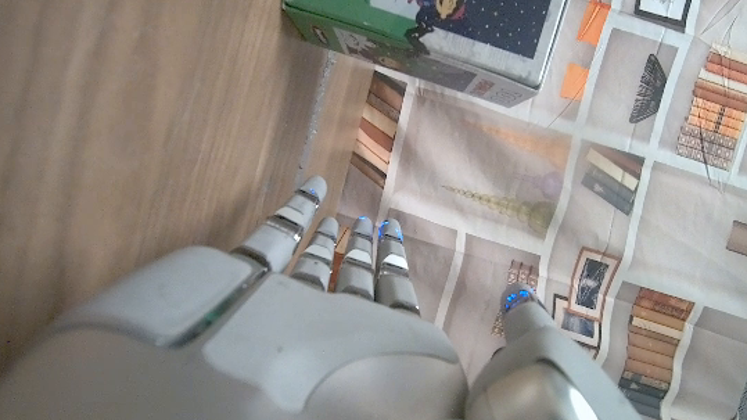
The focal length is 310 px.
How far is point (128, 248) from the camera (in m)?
0.112
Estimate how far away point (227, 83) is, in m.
0.143
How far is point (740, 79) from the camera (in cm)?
54.5
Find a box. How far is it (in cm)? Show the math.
Pixel: (452, 20)
Endpoints: (301, 32), (557, 32)
Size in pixels = 557 - 301 = 256 px
Real size ~ 15.4 cm
Distance = focal length * real size / size in pixels = 310 * 15.4 / 256 = 18.6 cm
